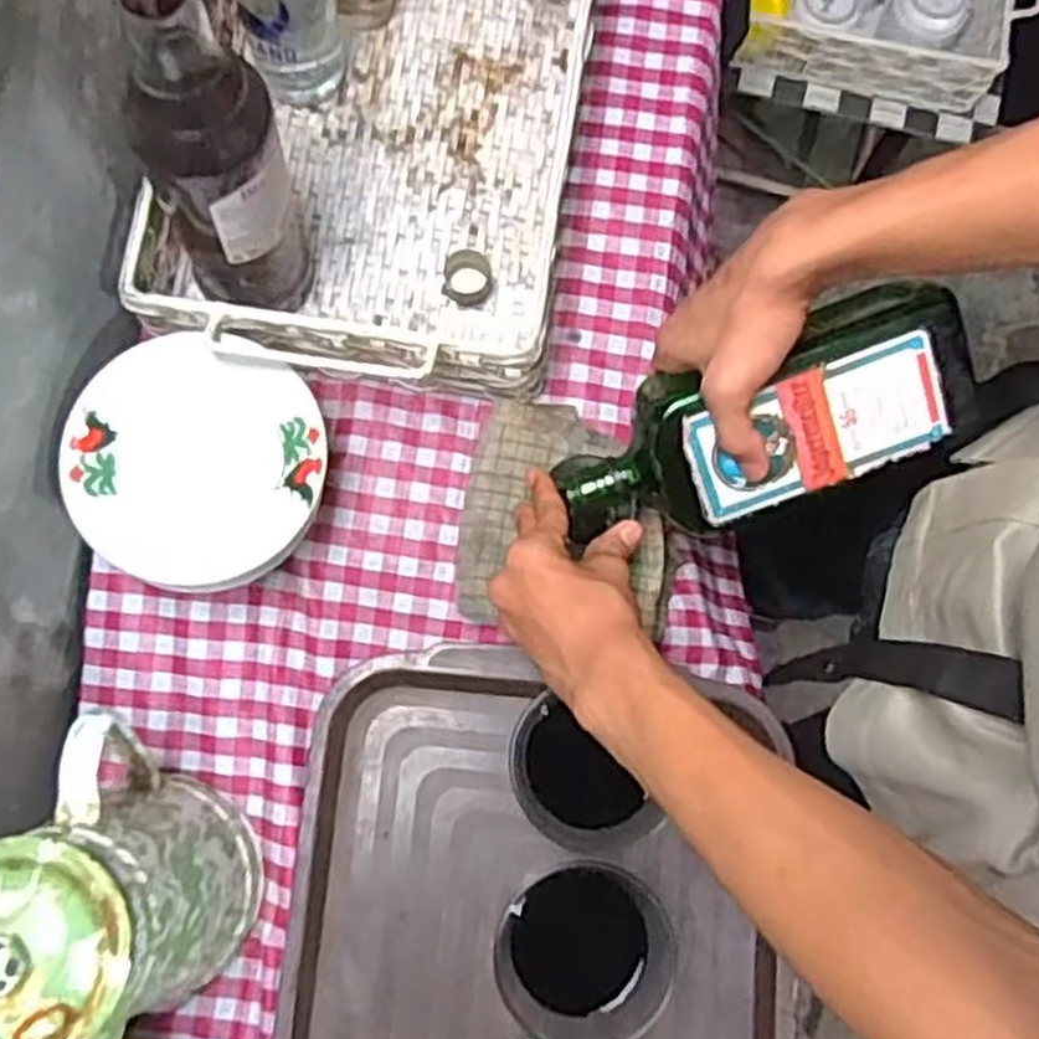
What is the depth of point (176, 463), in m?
0.55
